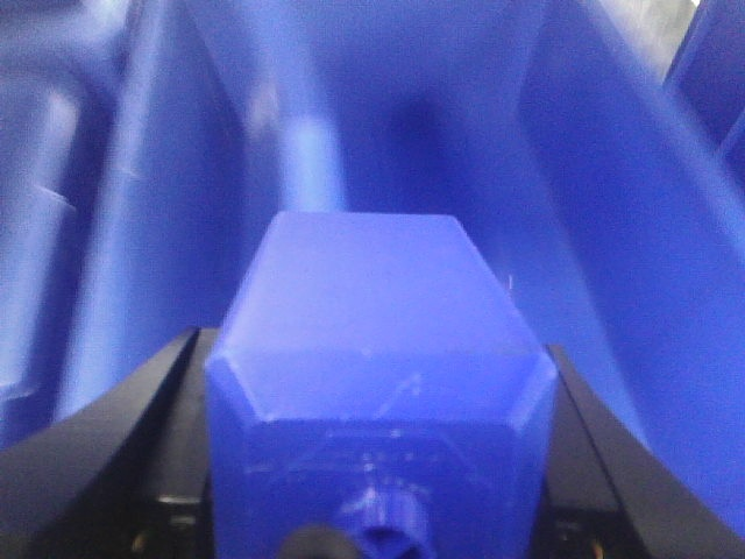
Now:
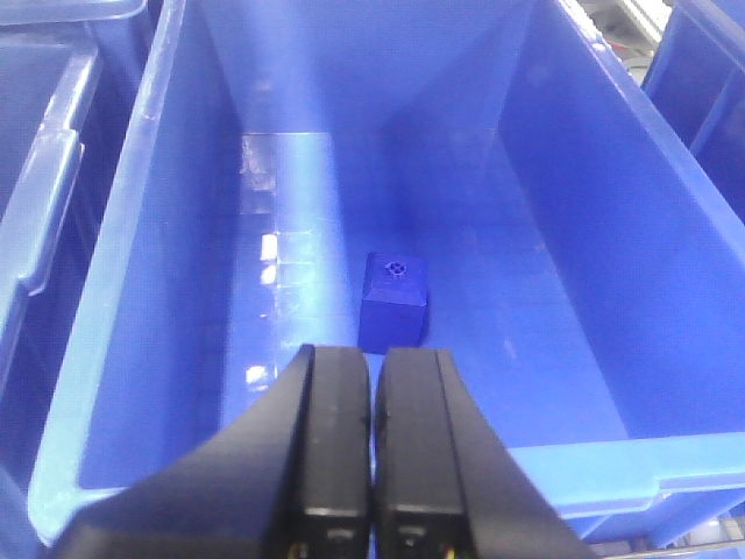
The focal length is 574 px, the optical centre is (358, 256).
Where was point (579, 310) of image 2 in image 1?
[605, 329]
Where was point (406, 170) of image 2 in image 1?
[419, 168]
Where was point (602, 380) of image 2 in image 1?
[629, 408]
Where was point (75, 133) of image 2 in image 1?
[59, 197]
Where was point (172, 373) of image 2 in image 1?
hidden
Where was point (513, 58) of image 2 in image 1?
[532, 39]
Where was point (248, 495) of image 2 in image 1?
on the gripper
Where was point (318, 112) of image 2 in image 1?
[322, 109]
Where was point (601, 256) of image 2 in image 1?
[628, 279]
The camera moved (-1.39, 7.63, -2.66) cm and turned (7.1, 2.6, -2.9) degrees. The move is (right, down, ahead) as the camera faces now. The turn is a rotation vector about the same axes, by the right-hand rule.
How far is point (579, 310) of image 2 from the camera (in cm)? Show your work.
Same point in image 1: (605, 329)
Lens distortion: small
With the camera's turn undone = (605, 329) rotated by (-7.1, -2.6, 2.9) degrees = (575, 413)
Shift in y = 413 - 310 = 103 px
Pixels from centre = 413 - 256 = 157 px
Depth = (focal length * move down - pixels from centre * move ahead) / shift = (574 * 7.63 - 157 * (-2.66)) / 103 = (4379.62 - (-417.62)) / 103 = 4797.24 / 103 = 46.6 cm
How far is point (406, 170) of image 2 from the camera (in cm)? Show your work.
Same point in image 1: (419, 168)
Lens distortion: small
With the camera's turn undone = (419, 168) rotated by (-7.1, -2.6, 2.9) degrees = (395, 242)
Shift in y = 242 - 170 = 72 px
Pixels from centre = 242 - 256 = -14 px
Depth = (focal length * move down - pixels from centre * move ahead) / shift = (574 * 7.63 - (-14) * (-2.66)) / 72 = (4379.62 - 37.24) / 72 = 4342.38 / 72 = 60.3 cm
